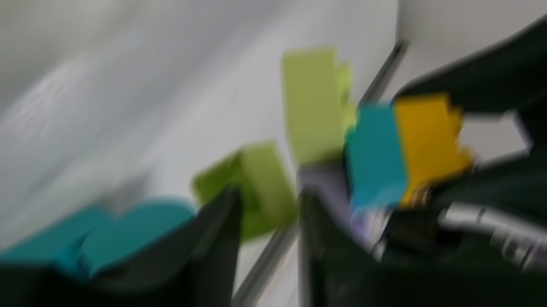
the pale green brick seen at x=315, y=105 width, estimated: 2.4 centimeters
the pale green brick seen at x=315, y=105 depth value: 13.9 centimeters
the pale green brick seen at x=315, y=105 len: 4.2 centimeters
